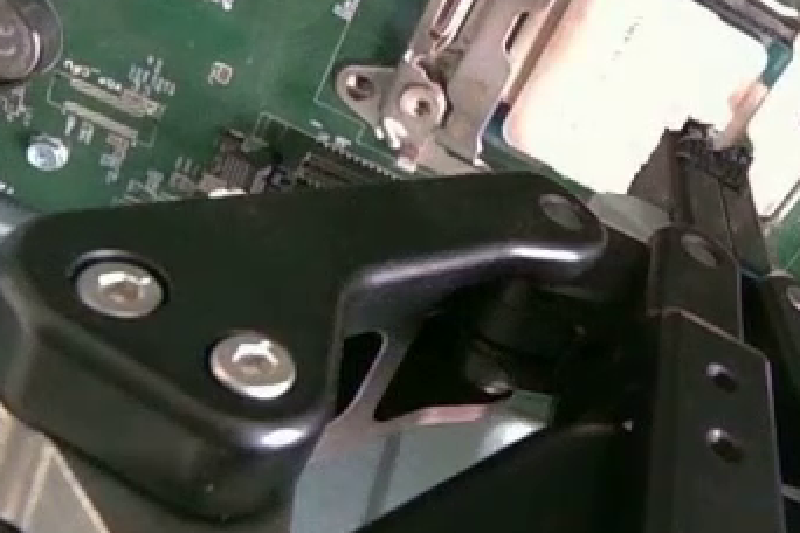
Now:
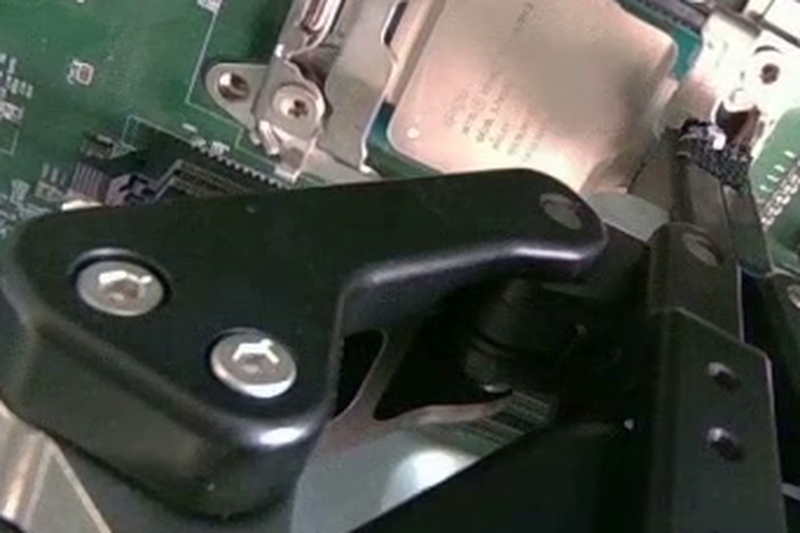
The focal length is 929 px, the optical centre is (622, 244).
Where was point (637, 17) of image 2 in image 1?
[733, 28]
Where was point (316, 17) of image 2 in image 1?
[445, 25]
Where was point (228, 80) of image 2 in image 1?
[353, 81]
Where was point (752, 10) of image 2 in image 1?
out of view
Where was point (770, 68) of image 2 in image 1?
out of view
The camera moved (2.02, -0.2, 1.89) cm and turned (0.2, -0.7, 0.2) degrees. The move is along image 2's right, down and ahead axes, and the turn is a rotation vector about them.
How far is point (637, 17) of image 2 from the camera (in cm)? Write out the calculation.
Match in image 1: (733, 28)
Lens distortion: small
With the camera's turn undone = (733, 28) rotated by (-0.2, 0.7, -0.2) degrees = (744, 31)
Shift in x = 744 - 637 = 107 px
Pixels from centre = 744 - 622 = 122 px
Depth = (focal length * move right - pixels from centre * move ahead) / shift = (929 * 2.02 - 122 * 1.89) / 107 = (1876.58 - 230.58) / 107 = 1646 / 107 = 15.4 cm
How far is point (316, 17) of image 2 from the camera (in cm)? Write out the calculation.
Match in image 1: (445, 25)
Lens distortion: small
With the camera's turn undone = (445, 25) rotated by (-0.2, 0.7, -0.2) degrees = (456, 30)
Shift in x = 456 - 316 = 140 px
Pixels from centre = 456 - 622 = -166 px
Depth = (focal length * move right - pixels from centre * move ahead) / shift = (929 * 2.02 - (-166) * 1.89) / 140 = (1876.58 - (-313.74)) / 140 = 2190.32 / 140 = 15.6 cm
